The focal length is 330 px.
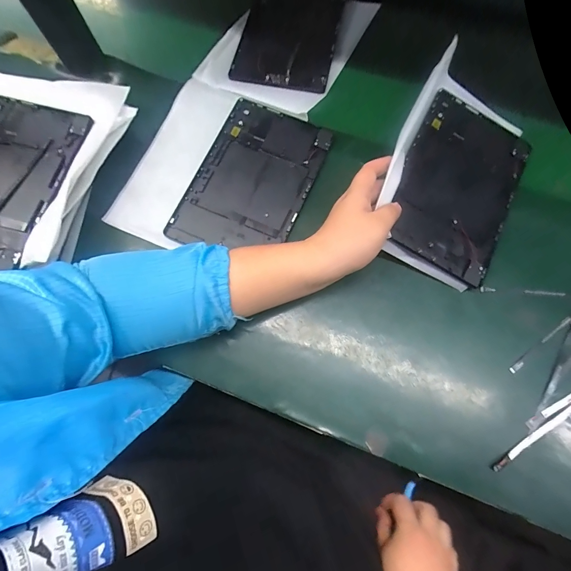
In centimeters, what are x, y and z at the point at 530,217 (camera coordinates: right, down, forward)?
(32.2, -9.0, 43.5)

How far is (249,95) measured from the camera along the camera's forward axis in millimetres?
518

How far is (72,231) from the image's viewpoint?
1.379 feet

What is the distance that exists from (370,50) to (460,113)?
0.223 m

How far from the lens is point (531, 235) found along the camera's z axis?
43.0cm

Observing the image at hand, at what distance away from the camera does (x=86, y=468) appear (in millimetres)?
204

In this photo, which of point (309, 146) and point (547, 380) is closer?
point (547, 380)

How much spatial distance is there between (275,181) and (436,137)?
227 mm

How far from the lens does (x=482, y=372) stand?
40.0cm

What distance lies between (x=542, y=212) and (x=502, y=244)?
0.073m

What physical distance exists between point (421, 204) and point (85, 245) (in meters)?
0.431

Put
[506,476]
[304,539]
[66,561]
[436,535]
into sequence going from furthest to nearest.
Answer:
[436,535]
[506,476]
[304,539]
[66,561]

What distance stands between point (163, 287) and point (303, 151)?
27.3cm

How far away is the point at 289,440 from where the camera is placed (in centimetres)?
42.6

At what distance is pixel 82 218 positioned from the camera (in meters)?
0.424

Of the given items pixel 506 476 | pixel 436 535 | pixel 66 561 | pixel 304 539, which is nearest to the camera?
pixel 66 561

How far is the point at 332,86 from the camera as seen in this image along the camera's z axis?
522 millimetres

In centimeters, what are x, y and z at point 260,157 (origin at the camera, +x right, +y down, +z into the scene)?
(-3.5, -18.1, 46.7)

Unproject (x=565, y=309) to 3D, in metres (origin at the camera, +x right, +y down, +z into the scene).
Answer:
(0.348, 0.029, 0.411)

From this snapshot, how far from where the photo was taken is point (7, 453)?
0.166 metres

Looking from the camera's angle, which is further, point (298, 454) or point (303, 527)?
point (298, 454)

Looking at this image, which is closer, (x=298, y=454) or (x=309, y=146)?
(x=298, y=454)

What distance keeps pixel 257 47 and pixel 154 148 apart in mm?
239
